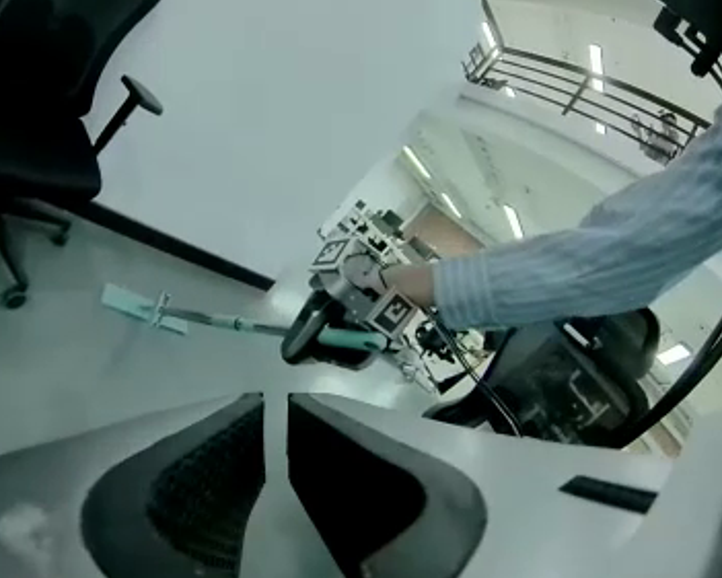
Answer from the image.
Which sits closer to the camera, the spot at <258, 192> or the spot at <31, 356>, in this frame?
The spot at <31, 356> is in front.

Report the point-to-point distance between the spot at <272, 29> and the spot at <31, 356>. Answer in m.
Around 1.418 meters, point to point.

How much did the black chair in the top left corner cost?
The photo can't tell us what the chair cost.

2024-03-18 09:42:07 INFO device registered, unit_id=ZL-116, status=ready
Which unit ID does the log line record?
The log line records the unit ID ZL-116.

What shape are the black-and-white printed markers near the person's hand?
Square

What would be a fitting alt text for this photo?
A tilted wrist-camera view of an arm in a striped sleeve reaching over a gripping device, with a mop-like tool on the floor of a bright room.

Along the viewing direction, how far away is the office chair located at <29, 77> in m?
Maybe 0.457 meters.

